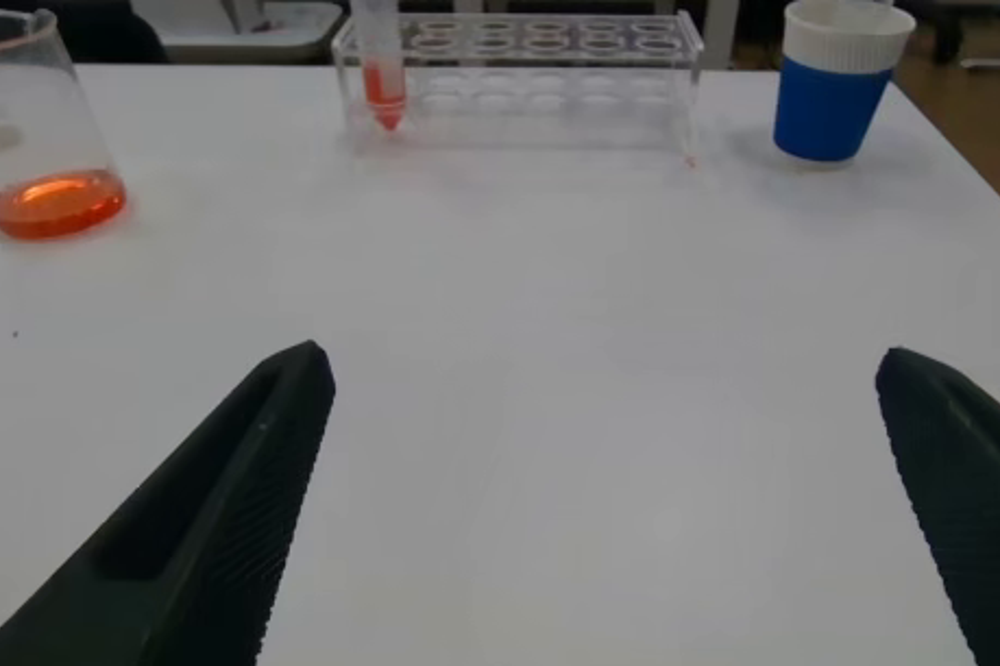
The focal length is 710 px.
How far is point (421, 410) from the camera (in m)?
0.318
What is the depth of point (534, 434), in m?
0.309
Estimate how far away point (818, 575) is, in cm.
26.1
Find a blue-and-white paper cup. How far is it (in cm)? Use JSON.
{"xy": [846, 33], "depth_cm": 41.5}
